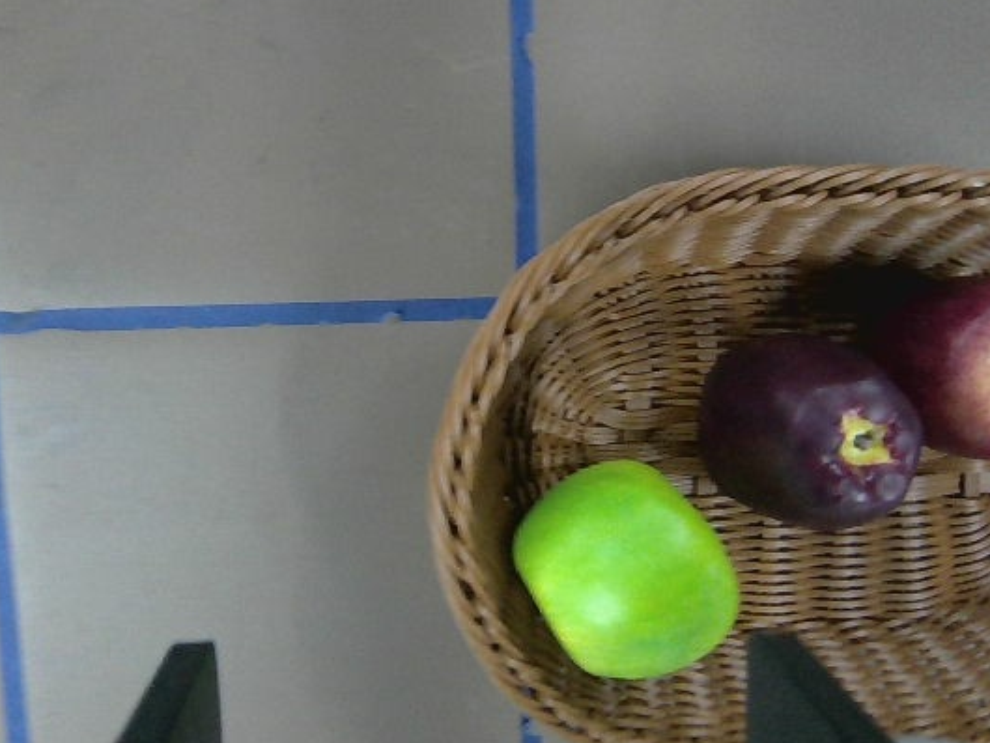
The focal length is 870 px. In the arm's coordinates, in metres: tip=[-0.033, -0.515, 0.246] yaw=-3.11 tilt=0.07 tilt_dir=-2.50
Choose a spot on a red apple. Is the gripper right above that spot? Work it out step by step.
Red apple: at (942, 344)
Going straight down, the gripper lands at: (410, 436)
Error right in the picture ≈ 0.205 m
Error up in the picture ≈ 0.042 m
Picture right, in the arm's axes = (cos(yaw), sin(yaw)) = (cos(-3.11), sin(-3.11)) = (-1.000, -0.032)
Picture up, in the arm's axes = (-sin(yaw), cos(yaw)) = (0.032, -1.000)
Move = error right × picture right + error up × picture up = 0.205 × (-1.000, -0.032) + 0.042 × (0.032, -1.000) = (-0.204, -0.049) m
New position = tip + move = (-0.033, -0.515) + (-0.204, -0.049) = (-0.237, -0.564) m
Distance to move = √((-0.204)² + (-0.049)²) = 0.210 m
Lined up (within 0.02 m)? 0.210 ≥ 0.02, so no
